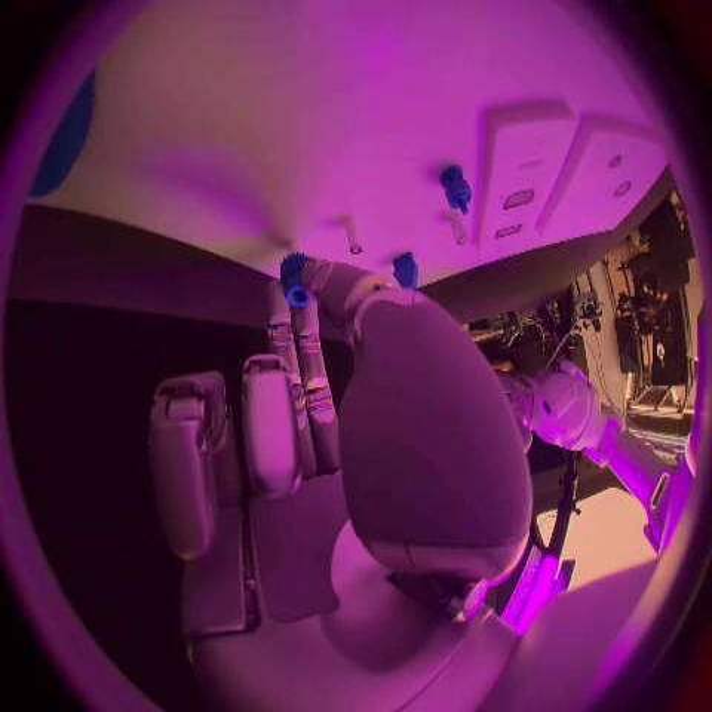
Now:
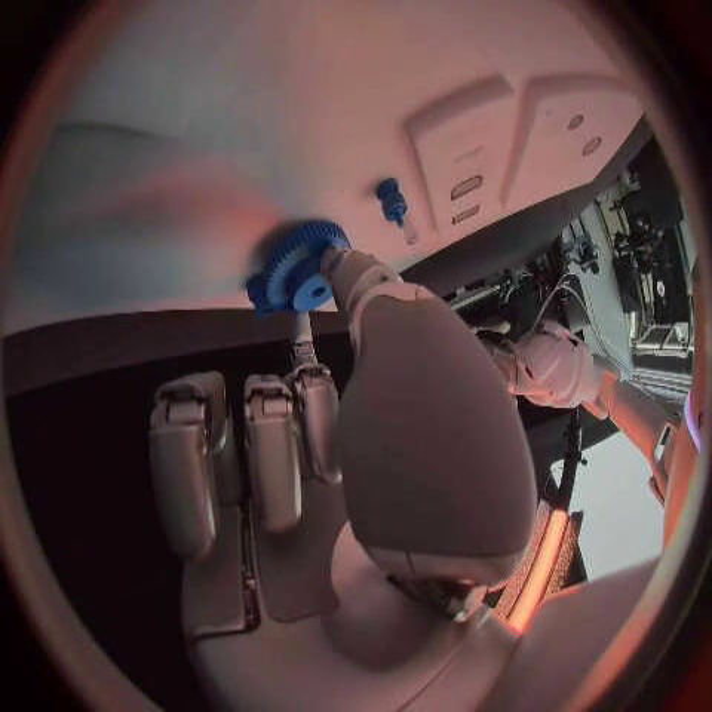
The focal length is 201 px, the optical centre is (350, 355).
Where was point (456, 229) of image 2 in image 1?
[495, 245]
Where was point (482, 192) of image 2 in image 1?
[528, 210]
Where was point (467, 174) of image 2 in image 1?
[523, 185]
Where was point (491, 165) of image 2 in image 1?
[543, 184]
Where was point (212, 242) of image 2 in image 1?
[267, 164]
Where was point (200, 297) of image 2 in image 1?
[228, 240]
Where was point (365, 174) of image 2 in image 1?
[439, 151]
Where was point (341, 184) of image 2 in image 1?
[416, 152]
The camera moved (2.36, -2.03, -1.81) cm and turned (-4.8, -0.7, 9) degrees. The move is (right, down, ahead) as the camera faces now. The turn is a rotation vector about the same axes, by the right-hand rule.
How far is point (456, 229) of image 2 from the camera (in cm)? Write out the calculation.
In image 1: (495, 245)
Lens distortion: too large to triangulate
Depth by eye ≈ 15.8 cm
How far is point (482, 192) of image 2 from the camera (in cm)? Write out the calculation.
In image 1: (528, 210)
Lens distortion: too large to triangulate
Depth by eye ≈ 10.7 cm
